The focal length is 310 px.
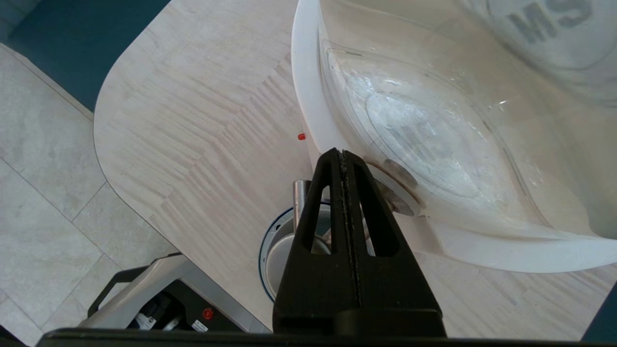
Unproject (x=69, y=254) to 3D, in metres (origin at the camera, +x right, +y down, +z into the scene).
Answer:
(-0.894, 0.304, 1.153)

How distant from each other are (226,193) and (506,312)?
34.9 cm

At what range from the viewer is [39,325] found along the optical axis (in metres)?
1.113

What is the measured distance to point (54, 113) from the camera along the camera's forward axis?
1268 millimetres

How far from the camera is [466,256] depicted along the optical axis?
12.9cm

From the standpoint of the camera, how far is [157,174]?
0.396 m

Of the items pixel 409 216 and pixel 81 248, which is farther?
pixel 81 248

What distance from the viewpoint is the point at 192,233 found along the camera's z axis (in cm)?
38.0

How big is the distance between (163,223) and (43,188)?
1190mm

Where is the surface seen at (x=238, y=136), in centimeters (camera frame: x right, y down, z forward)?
(-8.9, -4.7, 39.9)

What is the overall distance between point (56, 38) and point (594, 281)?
3.766 ft

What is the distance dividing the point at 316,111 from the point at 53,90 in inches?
62.96

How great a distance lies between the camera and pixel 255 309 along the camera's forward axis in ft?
1.173

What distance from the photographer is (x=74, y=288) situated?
1.128 m

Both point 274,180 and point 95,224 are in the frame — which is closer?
point 274,180

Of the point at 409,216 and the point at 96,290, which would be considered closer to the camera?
the point at 409,216

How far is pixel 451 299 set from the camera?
345 mm
